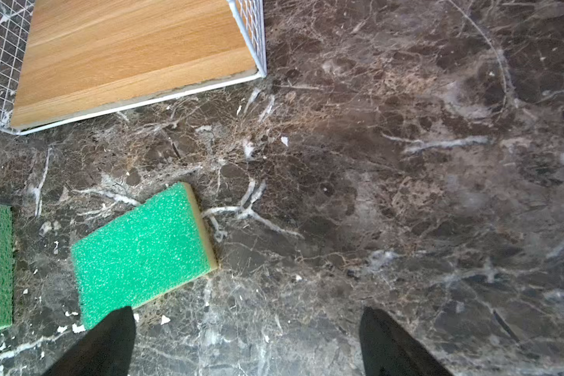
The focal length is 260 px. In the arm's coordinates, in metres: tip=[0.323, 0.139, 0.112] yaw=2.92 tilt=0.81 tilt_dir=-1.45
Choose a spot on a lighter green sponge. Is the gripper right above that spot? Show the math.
Lighter green sponge: at (143, 252)
Spot straight below the gripper: (290, 290)
Offset right in the image ~ -0.111 m
Offset up in the image ~ 0.025 m
Image right, in the arm's axes = (cos(yaw), sin(yaw)) = (cos(2.92), sin(2.92)) = (-0.976, 0.220)
Image up, in the arm's axes = (-sin(yaw), cos(yaw)) = (-0.220, -0.976)
Move = offset right * image right + offset up * image up = -0.111 * (-0.976, 0.220) + 0.025 * (-0.220, -0.976) = (0.103, -0.049) m
New position = tip + move = (0.323, 0.139) + (0.103, -0.049) = (0.426, 0.090) m
Length of the move = sqrt(0.103**2 + (-0.049)**2) = 0.114 m
Lined up (within 0.02 m)? 0.114 >= 0.02, so no
